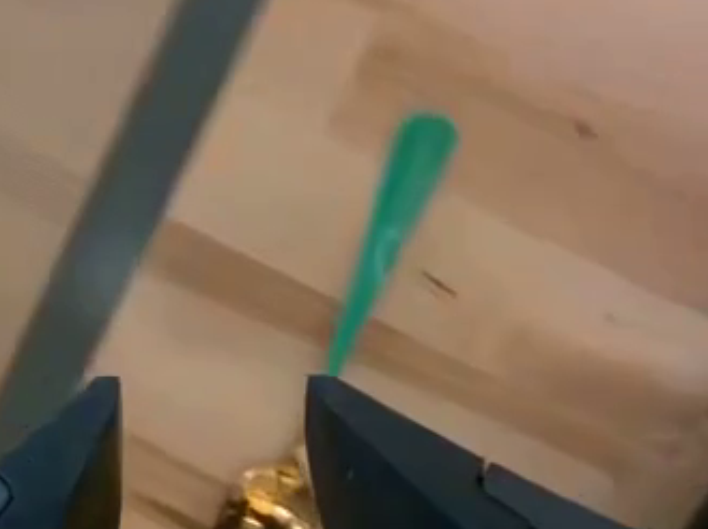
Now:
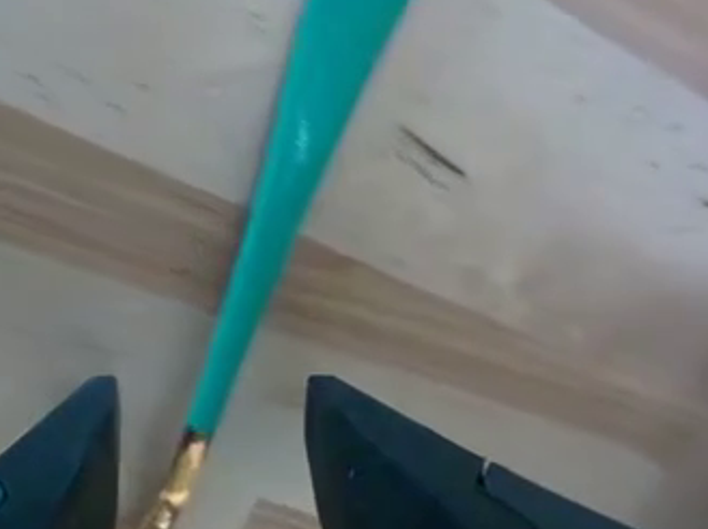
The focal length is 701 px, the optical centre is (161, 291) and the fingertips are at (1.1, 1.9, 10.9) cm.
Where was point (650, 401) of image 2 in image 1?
[603, 437]
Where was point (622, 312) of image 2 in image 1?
[569, 377]
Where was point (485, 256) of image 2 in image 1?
[474, 336]
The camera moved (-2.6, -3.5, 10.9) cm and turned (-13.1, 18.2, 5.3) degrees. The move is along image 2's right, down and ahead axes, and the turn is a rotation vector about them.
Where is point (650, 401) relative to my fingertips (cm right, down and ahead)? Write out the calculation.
Match in image 1: (603, 437)
Lens distortion: small
With the camera's turn undone = (603, 437) rotated by (13.1, -18.2, -5.3) degrees = (335, 240)
Disparity in x = 335 - 650 = -315 px
Pixels from centre = 335 - 161 = 174 px
Depth = (focal length * move right - pixels from centre * move ahead) / disparity = (701 * (-2.6) - 174 * 10.9) / (-315) = (-1822.6 - 1896.6) / (-315) = -3719.2 / (-315) = 11.8 cm
Right of the camera: about 8.4 cm
Down from the camera: about 1.9 cm
Offset = (right, down, depth) - fingertips = (8.4, 1.9, 11.8) - (1.1, 1.9, 10.9) = (7.3, 0.0, 0.9) cm
Between the fingers? no
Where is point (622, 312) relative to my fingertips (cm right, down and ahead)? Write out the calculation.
Match in image 1: (569, 377)
Lens distortion: small
With the camera's turn undone = (569, 377) rotated by (13.1, -18.2, -5.3) degrees = (309, 190)
Disparity in x = 309 - 622 = -313 px
Pixels from centre = 309 - 161 = 148 px
Depth = (focal length * move right - pixels from centre * move ahead) / disparity = (701 * (-2.6) - 148 * 10.9) / (-313) = (-1822.6 - 1613.2) / (-313) = -3435.8 / (-313) = 11.0 cm
Right of the camera = (x - centre x) * depth / focal length = (622 - 161) * 11.0 / 701 = 7.2 cm
Down from the camera = (y - centre y) * depth / focal length = (312 - 291) * 11.0 / 701 = 0.3 cm
Offset = (right, down, depth) - fingertips = (7.2, 0.3, 11.0) - (1.1, 1.9, 10.9) = (6.1, -1.6, 0.1) cm
Between the fingers? no
